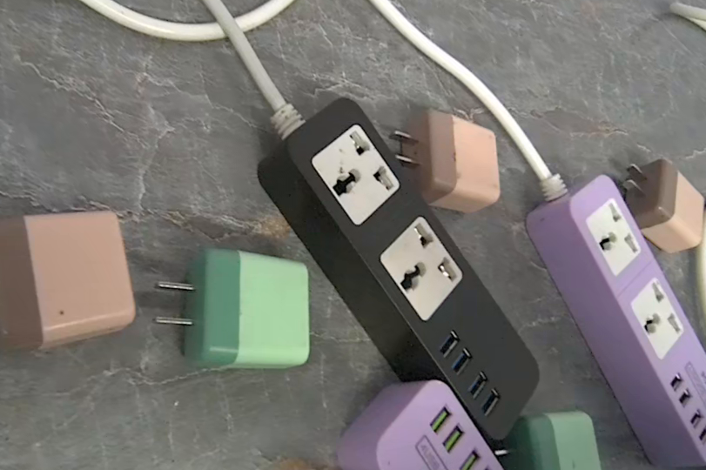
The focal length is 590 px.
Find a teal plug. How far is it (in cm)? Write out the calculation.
Location: (246, 305)
Opposite edges: (233, 251), (233, 366)
Apparent span = 366 − 251 = 115 px
Real span ≈ 4.2 cm
Distance = focal length × real span / apparent span = 590 × 4.2 / 115 = 21.5 cm
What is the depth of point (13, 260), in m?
0.195
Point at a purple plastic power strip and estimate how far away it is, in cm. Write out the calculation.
Location: (595, 251)
Opposite edges: (592, 353), (680, 306)
Apparent span = √((680 − 592)² + (353 − 306)²) = 100 px
Real span ≈ 5.7 cm
Distance = focal length × real span / apparent span = 590 × 5.7 / 100 = 33.6 cm
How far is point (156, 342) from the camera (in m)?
0.237
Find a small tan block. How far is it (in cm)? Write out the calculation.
Location: (61, 284)
Opposite edges: (50, 214), (68, 342)
Apparent span = √((68 − 50)² + (342 − 214)²) = 129 px
Real span ≈ 4.2 cm
Distance = focal length × real span / apparent span = 590 × 4.2 / 129 = 19.2 cm
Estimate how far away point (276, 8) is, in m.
0.299
